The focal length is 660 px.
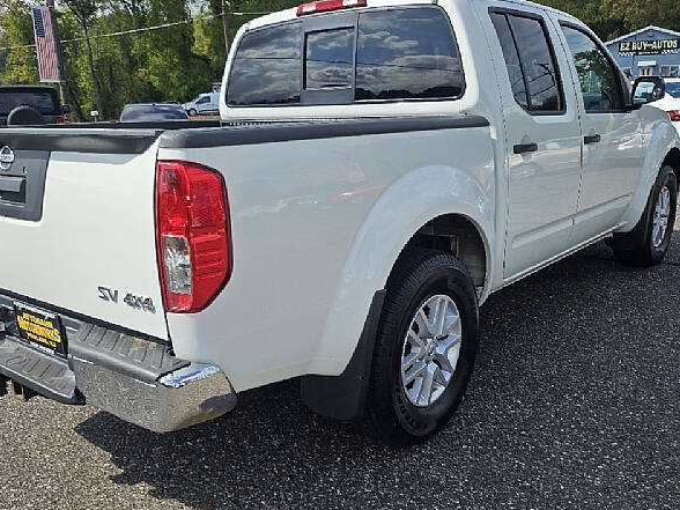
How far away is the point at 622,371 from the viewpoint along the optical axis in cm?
377

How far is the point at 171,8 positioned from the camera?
47.8m

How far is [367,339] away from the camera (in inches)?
101

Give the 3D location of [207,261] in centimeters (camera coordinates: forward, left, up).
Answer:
(203, 41, -2)

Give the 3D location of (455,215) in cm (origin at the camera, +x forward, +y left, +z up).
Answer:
(312, -54, 18)

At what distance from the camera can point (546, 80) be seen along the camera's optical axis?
3934 millimetres

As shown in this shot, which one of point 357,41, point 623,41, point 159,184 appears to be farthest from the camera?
point 623,41

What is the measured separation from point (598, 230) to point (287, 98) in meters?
2.43

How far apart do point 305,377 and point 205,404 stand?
0.61m

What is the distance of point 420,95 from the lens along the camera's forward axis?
11.6ft

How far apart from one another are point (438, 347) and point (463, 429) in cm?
44

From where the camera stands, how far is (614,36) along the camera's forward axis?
5988cm

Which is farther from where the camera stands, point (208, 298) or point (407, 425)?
point (407, 425)

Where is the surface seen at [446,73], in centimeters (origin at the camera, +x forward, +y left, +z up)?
(340, -54, 92)

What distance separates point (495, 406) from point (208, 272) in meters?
1.95

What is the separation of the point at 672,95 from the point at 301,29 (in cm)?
931

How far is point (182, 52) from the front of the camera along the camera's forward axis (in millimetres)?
48752

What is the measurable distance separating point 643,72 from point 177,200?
47.8m

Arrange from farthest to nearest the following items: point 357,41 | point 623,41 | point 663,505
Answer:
point 623,41, point 357,41, point 663,505

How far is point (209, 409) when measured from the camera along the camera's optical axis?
82.6 inches

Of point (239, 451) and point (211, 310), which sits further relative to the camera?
point (239, 451)

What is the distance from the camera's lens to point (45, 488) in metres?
2.73
